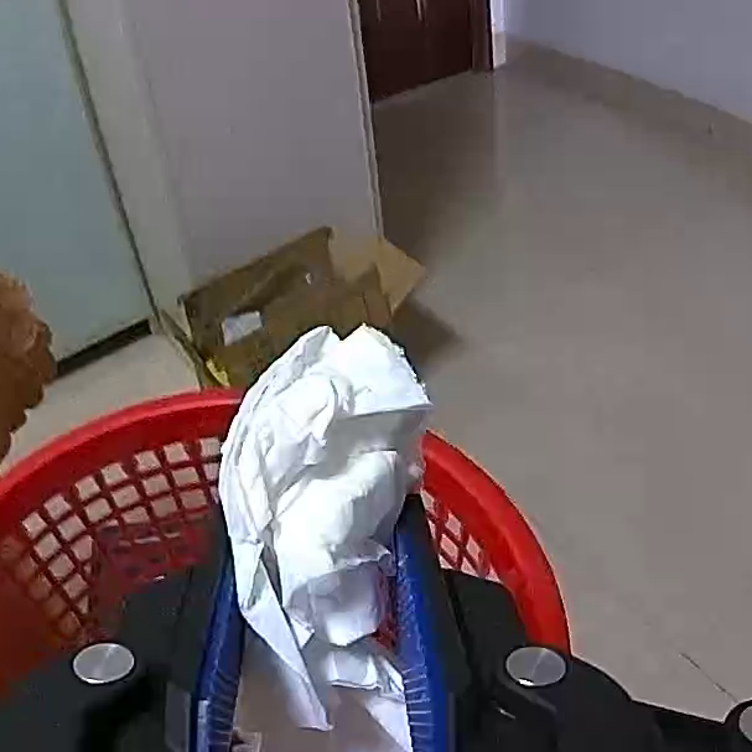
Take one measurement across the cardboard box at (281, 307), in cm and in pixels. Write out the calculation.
Actual size ≈ 32.8 cm
Edges: (190, 345), (407, 255)
Size in the image = √((407 − 190)² + (345 − 255)²) = 235 px
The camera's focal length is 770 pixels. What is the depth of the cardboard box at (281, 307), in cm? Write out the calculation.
Distance = focal length × actual size ÷ size in the image = 770 × 32.8 ÷ 235 = 107.5 cm
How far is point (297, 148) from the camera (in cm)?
102.7
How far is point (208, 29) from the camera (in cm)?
86.8
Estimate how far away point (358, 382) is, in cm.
11.8
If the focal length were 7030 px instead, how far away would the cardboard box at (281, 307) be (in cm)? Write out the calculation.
Distance = focal length × actual size ÷ size in the image = 7030 × 32.8 ÷ 235 = 981.2 cm
